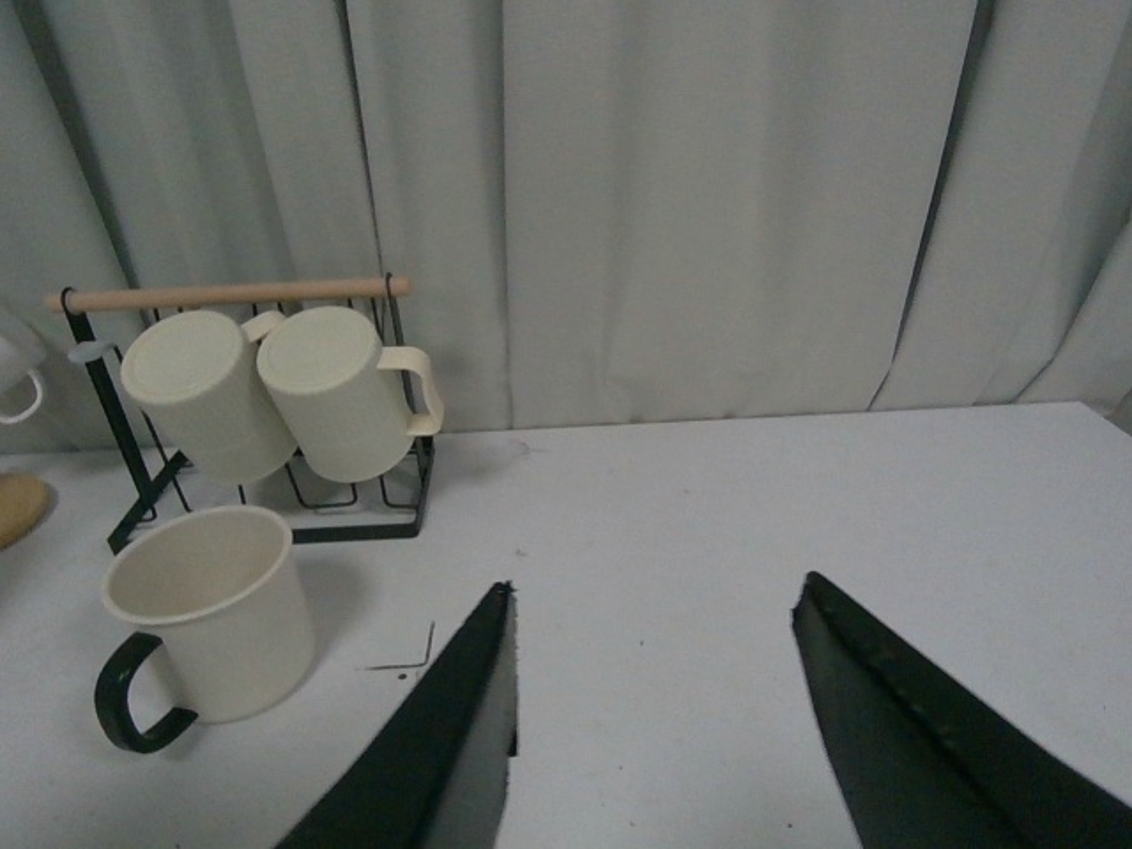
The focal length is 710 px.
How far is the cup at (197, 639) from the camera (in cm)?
39.8
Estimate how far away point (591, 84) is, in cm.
47.2
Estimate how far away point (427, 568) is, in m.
0.497
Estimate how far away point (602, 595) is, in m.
0.471
